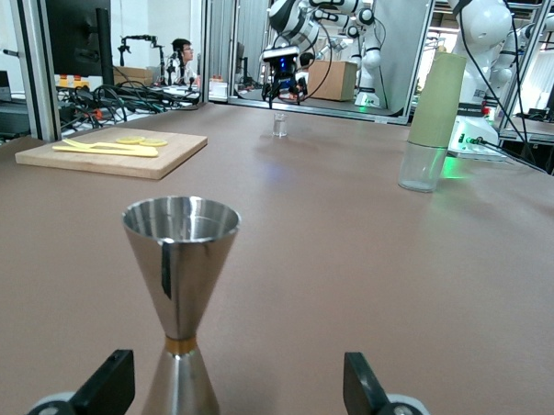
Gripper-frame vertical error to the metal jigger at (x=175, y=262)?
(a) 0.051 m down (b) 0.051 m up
(b) 0.051 m up
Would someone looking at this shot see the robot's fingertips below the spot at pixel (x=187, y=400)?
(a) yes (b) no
(b) no
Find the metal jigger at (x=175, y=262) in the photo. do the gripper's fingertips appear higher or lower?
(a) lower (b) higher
(a) lower
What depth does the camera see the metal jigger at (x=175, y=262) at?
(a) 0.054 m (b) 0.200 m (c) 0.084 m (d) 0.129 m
(d) 0.129 m
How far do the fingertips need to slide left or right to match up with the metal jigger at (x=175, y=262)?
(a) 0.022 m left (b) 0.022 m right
(a) 0.022 m left
